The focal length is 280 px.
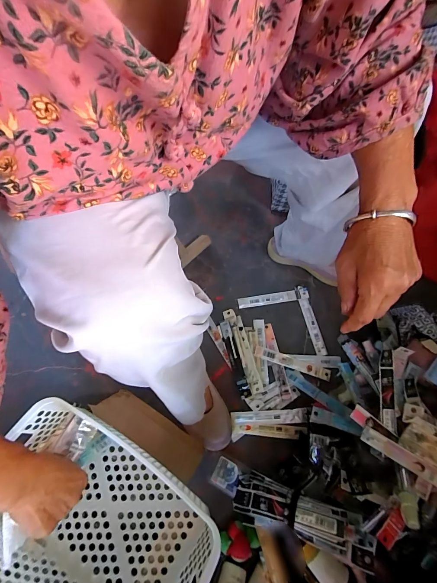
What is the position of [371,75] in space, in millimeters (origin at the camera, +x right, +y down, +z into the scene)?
(138, -195, 254)

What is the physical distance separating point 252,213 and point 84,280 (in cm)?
66.7

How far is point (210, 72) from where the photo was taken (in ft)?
0.625

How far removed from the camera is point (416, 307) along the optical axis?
60.1 cm

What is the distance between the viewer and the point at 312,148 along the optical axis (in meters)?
0.300

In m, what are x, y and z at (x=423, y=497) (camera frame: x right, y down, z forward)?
(0.342, 0.342, 0.469)

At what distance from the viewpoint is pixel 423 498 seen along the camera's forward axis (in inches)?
18.43

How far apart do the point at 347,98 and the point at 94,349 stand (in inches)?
12.32

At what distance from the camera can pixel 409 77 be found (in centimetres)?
23.4

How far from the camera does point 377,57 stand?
0.249 m

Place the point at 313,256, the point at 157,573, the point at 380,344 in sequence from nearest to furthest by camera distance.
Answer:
1. the point at 157,573
2. the point at 380,344
3. the point at 313,256

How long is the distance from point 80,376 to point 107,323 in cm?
50.7

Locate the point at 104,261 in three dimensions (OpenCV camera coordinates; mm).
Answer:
(-78, -21, 193)

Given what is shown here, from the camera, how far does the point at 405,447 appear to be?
476mm

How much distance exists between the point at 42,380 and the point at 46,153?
0.572m

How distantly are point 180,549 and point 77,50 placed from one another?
54.9 cm

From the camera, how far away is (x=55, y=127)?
14.9cm

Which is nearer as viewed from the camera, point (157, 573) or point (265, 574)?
point (157, 573)

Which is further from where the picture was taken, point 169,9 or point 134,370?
point 134,370

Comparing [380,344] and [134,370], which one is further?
[380,344]

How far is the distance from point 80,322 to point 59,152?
10.4 cm

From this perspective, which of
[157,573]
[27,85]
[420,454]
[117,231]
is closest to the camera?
[27,85]

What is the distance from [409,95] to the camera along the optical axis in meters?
0.242
